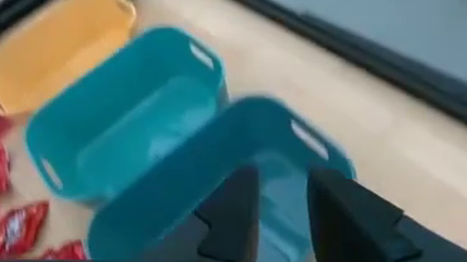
If every pixel's y were replaced by height minus y, which side would the red candy packet near x=22, y=222 land on, right or left? left
Pushing it toward the image centre, which direction does the red candy packet near x=22, y=222 go: right or left? right
